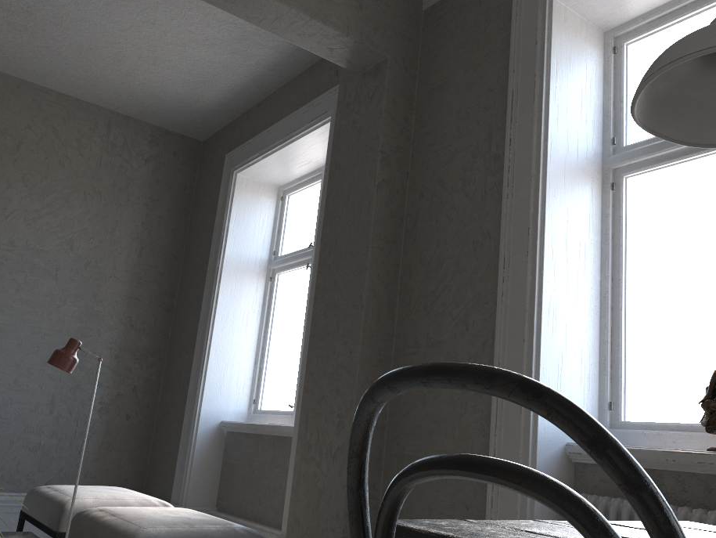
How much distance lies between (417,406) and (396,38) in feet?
6.22

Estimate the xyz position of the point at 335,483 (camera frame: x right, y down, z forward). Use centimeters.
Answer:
(-10, 97, 313)

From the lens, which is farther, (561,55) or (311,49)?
(311,49)

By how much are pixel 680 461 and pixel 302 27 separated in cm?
255

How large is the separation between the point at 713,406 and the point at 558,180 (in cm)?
106

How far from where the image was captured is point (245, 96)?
5.34 meters

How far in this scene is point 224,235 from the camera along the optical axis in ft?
17.4

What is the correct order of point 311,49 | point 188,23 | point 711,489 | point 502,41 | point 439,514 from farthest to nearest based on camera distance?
point 188,23, point 311,49, point 502,41, point 439,514, point 711,489

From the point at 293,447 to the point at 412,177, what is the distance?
160 centimetres

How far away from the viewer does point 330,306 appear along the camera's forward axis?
3.50 meters

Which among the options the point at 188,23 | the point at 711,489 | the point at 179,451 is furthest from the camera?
the point at 179,451

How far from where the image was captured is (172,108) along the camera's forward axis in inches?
224

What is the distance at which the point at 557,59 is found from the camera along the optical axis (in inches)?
114

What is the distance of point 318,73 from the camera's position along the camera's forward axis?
4668 millimetres

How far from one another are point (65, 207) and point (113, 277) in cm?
64

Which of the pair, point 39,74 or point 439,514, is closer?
point 439,514

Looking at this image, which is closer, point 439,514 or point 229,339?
point 439,514

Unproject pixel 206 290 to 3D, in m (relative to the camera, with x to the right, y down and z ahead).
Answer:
(-1.15, 0.17, 5.34)

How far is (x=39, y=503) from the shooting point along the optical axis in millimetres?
3678

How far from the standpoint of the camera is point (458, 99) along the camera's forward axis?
3.34 m

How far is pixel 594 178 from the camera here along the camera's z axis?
293 cm

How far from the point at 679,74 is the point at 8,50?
5048 millimetres

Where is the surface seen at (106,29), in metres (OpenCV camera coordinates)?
(-1.64, -1.56, 4.64)
